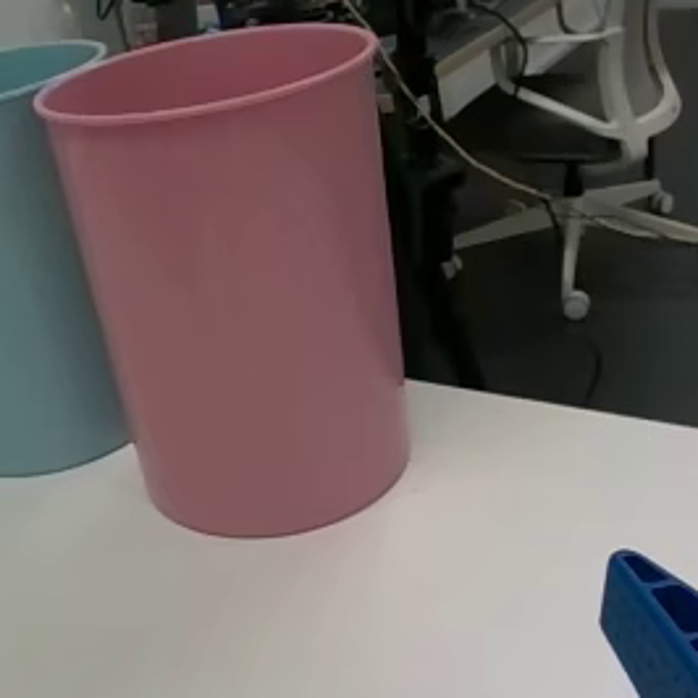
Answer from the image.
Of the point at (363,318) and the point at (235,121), the point at (235,121) is higher.
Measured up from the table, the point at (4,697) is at 0.0 cm.
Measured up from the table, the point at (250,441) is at 5.6 cm.
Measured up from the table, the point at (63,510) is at 0.0 cm.
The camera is 31.9 cm above the table.
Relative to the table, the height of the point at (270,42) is 21.1 cm.
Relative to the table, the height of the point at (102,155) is 20.2 cm.
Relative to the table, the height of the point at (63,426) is 2.6 cm.
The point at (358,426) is 4.7 cm above the table.
